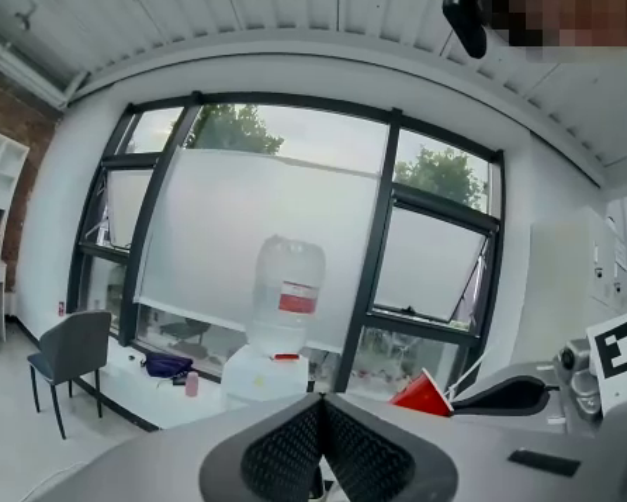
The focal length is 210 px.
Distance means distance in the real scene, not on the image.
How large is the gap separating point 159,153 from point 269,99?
38.96 inches

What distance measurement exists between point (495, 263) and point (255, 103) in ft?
7.329

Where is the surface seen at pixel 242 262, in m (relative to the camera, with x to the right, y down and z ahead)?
(-0.474, 0.068, 1.394)

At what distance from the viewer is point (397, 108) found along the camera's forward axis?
148.1 centimetres

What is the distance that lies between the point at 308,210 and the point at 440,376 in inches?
61.98

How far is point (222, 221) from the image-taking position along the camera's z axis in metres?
1.457

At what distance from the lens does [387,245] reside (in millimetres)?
1406

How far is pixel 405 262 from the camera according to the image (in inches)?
54.79

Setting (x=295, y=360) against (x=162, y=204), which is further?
(x=162, y=204)

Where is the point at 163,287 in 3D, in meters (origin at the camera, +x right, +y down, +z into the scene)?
(-1.127, 0.238, 1.414)

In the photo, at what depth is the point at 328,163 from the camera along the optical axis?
149.5 centimetres

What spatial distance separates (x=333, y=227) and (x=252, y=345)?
35.68 inches

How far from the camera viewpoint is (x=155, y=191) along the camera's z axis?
1477mm

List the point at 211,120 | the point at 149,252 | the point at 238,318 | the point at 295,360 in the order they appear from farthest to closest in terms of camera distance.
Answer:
1. the point at 211,120
2. the point at 149,252
3. the point at 238,318
4. the point at 295,360

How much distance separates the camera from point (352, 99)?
152.4cm

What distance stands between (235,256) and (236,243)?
0.086 meters

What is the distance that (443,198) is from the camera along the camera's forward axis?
1.328 m

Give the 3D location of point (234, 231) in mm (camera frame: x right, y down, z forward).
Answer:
(-543, -143, 1437)

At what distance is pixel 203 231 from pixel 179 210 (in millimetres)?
295

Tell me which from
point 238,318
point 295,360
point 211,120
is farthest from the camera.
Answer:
point 211,120

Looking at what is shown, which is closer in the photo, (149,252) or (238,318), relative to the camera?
(238,318)

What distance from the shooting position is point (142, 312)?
56.28 inches
